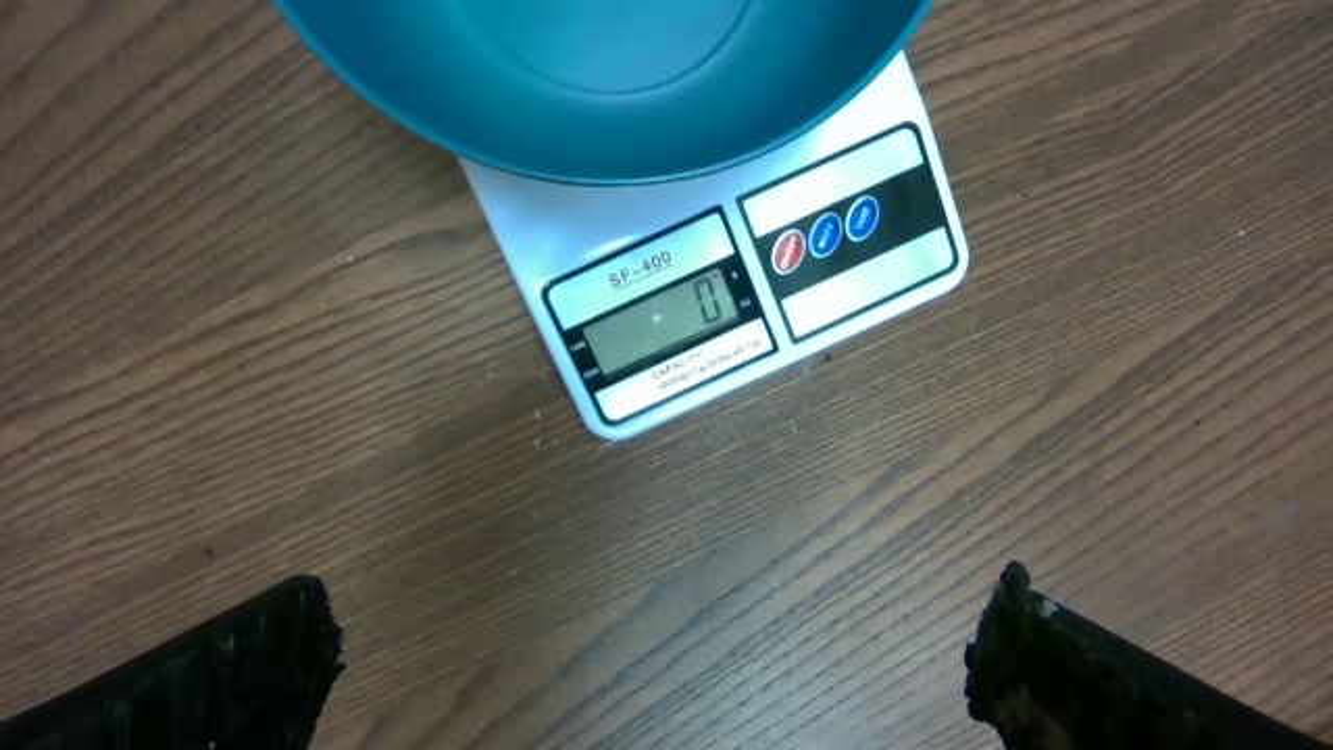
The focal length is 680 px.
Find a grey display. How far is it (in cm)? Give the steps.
Pixel: (692, 309)
Endpoints: (593, 351), (729, 292)
Apparent span = √((729 - 593)² + (351 - 292)²) = 148 px
Actual span ≈ 5.1 cm
Distance from the camera = focal length × actual span / apparent span = 680 × 5.1 / 148 = 23.4 cm
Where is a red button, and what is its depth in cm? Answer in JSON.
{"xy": [788, 248], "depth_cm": 23.5}
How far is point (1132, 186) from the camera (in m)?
0.261
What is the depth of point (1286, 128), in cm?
26.3
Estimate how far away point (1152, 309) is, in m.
0.267
